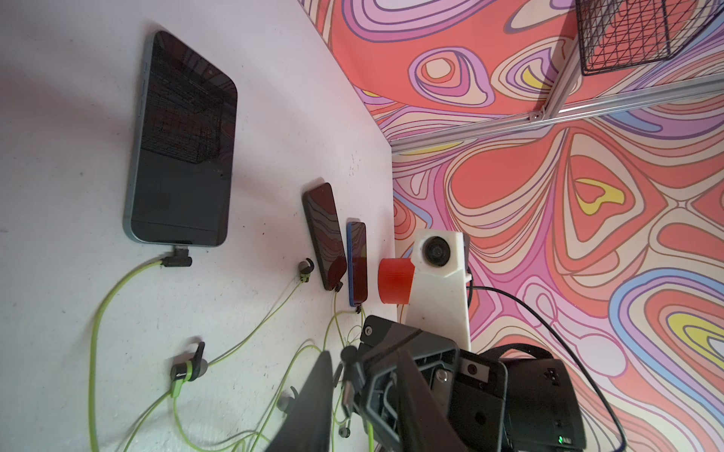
What advance is still needed to bring the fingertips level with the blue-edged phone at <355, 228>?
[A] 36 centimeters
[B] 23 centimeters
Answer: [A]
